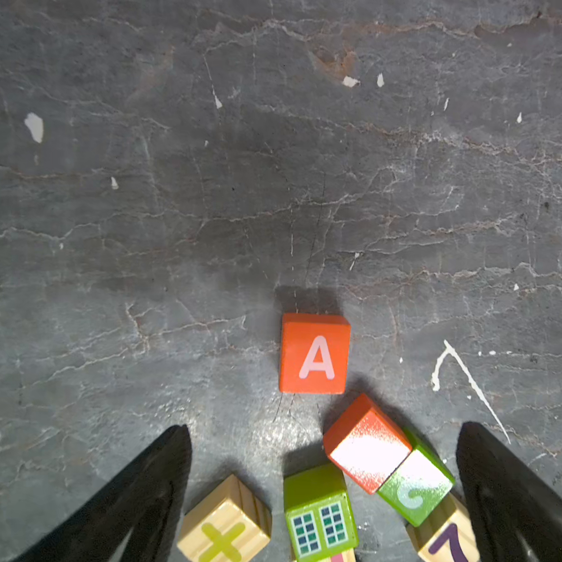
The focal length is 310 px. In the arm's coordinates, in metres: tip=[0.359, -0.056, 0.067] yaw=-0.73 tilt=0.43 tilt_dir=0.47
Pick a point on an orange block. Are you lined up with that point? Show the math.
Orange block: at (314, 334)
Going straight down, the gripper lands at: (309, 385)
Gap right in the picture ≈ 0.003 m
Gap up in the picture ≈ 0.021 m
Picture right, in the arm's axes = (cos(yaw), sin(yaw)) = (cos(-0.73), sin(-0.73)) = (0.745, -0.667)
Picture up, in the arm's axes = (-sin(yaw), cos(yaw)) = (0.667, 0.745)
Move = gap right * picture right + gap up * picture up = 0.003 * (0.745, -0.667) + 0.021 * (0.667, 0.745) = (0.016, 0.014) m
Goal = tip + move = (0.359, -0.056) + (0.016, 0.014) = (0.375, -0.042) m
Length of the move = sqrt(0.016^2 + 0.014^2) = 0.021 m
Lined up (within 0.02 m)? 0.021 >= 0.02, so no
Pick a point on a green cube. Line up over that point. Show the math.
Green cube: at (317, 502)
Going straight down, the gripper lands at: (309, 385)
Gap right in the picture ≈ 0.003 m
Gap up in the picture ≈ -0.048 m
Picture right, in the arm's axes = (cos(yaw), sin(yaw)) = (cos(-0.73), sin(-0.73)) = (0.745, -0.667)
Picture up, in the arm's axes = (-sin(yaw), cos(yaw)) = (0.667, 0.745)
Move = gap right * picture right + gap up * picture up = 0.003 * (0.745, -0.667) + (-0.048) * (0.667, 0.745) = (-0.030, -0.038) m
Goal = tip + move = (0.359, -0.056) + (-0.030, -0.038) = (0.329, -0.094) m
Length of the move = sqrt((-0.030)^2 + (-0.038)^2) = 0.048 m
Lined up before the move (within 0.02 m)? 0.048 >= 0.02, so no
